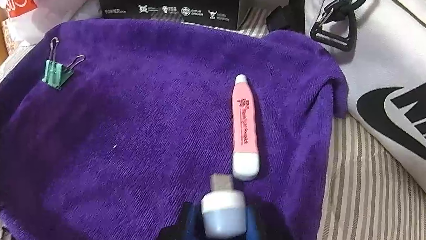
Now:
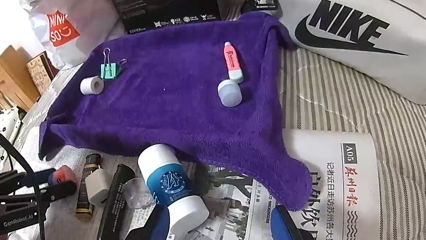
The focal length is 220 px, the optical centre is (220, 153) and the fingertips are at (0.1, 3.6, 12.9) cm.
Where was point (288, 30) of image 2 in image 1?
[349, 89]
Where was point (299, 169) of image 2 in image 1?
out of view
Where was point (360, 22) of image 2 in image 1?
out of view
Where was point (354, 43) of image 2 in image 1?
out of view
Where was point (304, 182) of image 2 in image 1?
out of view
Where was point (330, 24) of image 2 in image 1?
[425, 119]
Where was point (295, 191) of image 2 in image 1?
out of view
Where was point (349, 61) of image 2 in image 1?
[414, 170]
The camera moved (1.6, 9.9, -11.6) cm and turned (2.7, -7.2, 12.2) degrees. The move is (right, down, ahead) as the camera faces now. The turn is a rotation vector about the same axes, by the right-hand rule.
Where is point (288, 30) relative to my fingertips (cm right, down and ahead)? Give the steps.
Same point in image 1: (349, 89)
Lens distortion: large, but it mostly cancels out here
Without the rotation = (349, 89) rotated by (-2.7, 7.2, -12.2) degrees = (369, 65)
Disparity in x = 369 - 288 = 81 px
Pixels from centre = 369 - 220 = 149 px
Depth = (focal length × move right - pixels from centre × move ahead) / disparity = (220 × 1.6 - 149 × (-11.6)) / 81 = (352 - (-1728.4)) / 81 = 2080.4 / 81 = 25.7 cm
Right of the camera ≈ 9.3 cm
Down from the camera ≈ -16.7 cm
From the fingertips = (right, down, depth) - fingertips = (9.3, -16.7, 25.7) - (0.1, 3.6, 12.9) = (9.2, -20.3, 12.8) cm
Between the fingers? no
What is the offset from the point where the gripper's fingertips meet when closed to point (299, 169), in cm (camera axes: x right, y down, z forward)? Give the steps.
Same point in image 1: out of view, so can't triangulate
Depth by eye ≈ 15.9 cm
Right of the camera ≈ 6.0 cm
Down from the camera ≈ 1.2 cm
From the fingertips = (right, down, depth) - fingertips = (6.0, 1.2, 15.9) - (0.1, 3.6, 12.9) = (5.9, -2.4, 3.0) cm
Between the fingers? no
